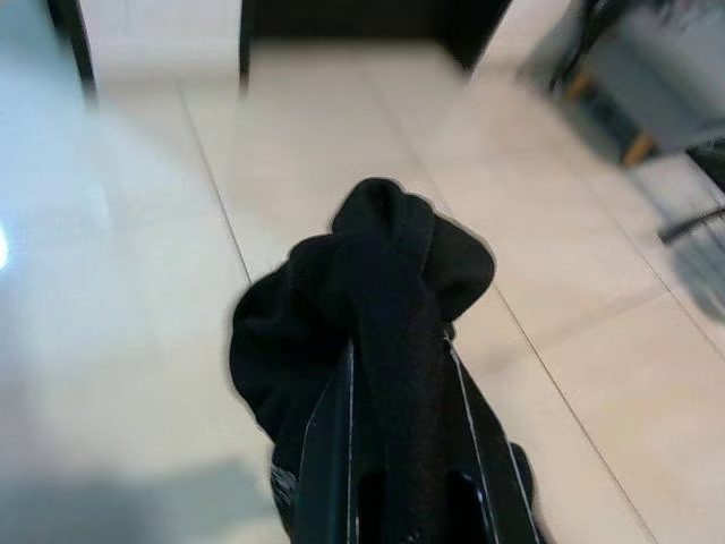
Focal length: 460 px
### Give the depth of the dark cloth at pixel (x=374, y=266) relative to the camera. Tell me briefly.
8.8 centimetres from the camera.

### Which object, the spot at (x=204, y=263) or the spot at (x=500, y=448), has more distance to the camera? Tell me briefly.
That's the spot at (x=204, y=263).

### Work out which of the spot at (x=162, y=265) and the spot at (x=352, y=263) is closer to the camera. Tell me briefly.
The closer one is the spot at (x=352, y=263).

### Checking: how far is the spot at (x=587, y=515) from my camera right now? Tell me briefly.
Estimated at 88.9 centimetres.

### How far off is the spot at (x=485, y=413) from whoever took this picture? Tell me briefly.
Approximately 7.4 centimetres.

### Say the depth of the spot at (x=549, y=328). Tell me briefly.
About 110.2 centimetres.

